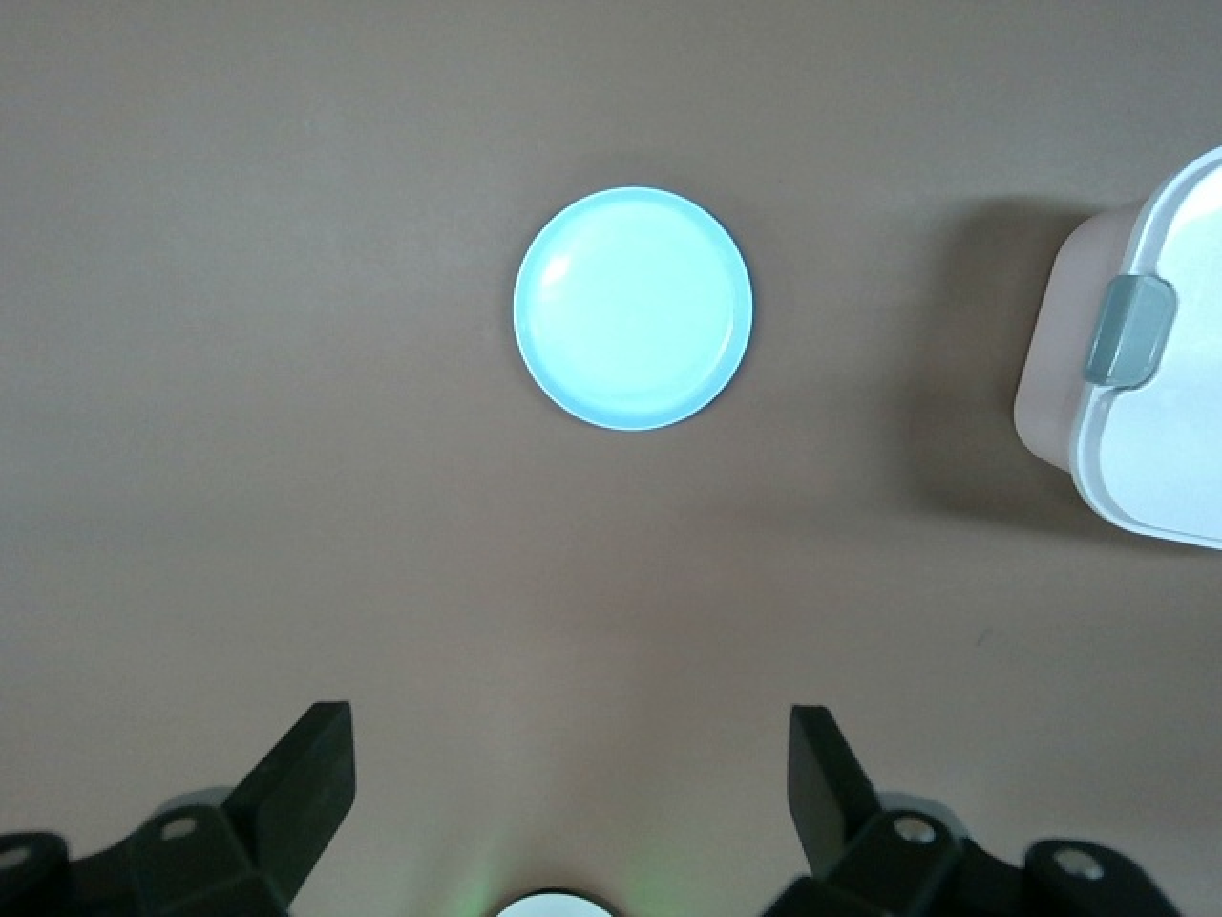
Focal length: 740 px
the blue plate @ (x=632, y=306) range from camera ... 0.586 m
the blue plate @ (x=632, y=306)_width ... 0.186 m
